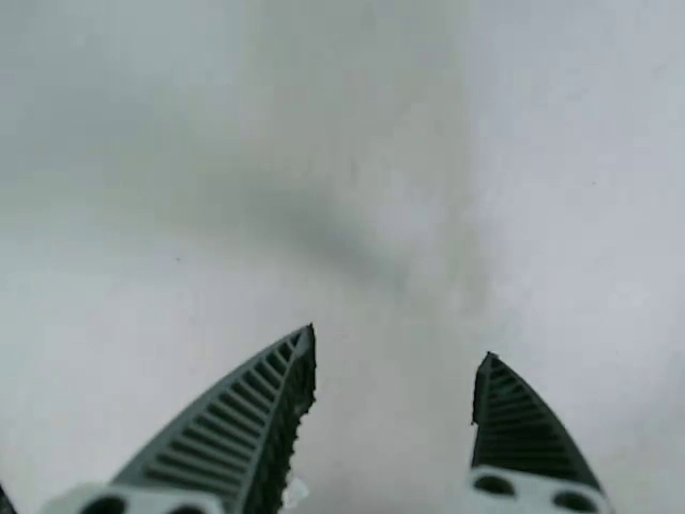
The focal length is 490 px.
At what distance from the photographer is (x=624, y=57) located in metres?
0.14

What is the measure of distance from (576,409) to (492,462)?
9.8 centimetres

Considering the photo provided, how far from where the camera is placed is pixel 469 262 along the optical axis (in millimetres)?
154

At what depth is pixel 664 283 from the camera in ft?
0.51

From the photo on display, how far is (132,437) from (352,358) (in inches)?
3.18

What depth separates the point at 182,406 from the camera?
164 mm

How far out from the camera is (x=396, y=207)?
15.0cm

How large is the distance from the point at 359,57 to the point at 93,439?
0.502ft

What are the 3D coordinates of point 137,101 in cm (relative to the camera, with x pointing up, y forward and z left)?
(4.4, 14.4, 5.7)

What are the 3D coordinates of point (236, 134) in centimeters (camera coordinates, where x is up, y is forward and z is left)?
(3.5, 14.6, 2.8)

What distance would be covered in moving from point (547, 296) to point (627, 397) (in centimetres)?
4.9

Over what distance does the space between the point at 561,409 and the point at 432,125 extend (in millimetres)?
106

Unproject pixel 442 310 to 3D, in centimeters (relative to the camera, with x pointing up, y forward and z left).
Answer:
(-1.9, 15.7, -3.6)

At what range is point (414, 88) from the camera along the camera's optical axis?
142mm

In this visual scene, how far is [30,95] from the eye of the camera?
0.14 metres

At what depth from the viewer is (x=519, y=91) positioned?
0.14 meters

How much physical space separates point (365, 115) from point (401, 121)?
0.036ft

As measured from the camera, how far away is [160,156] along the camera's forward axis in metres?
0.15
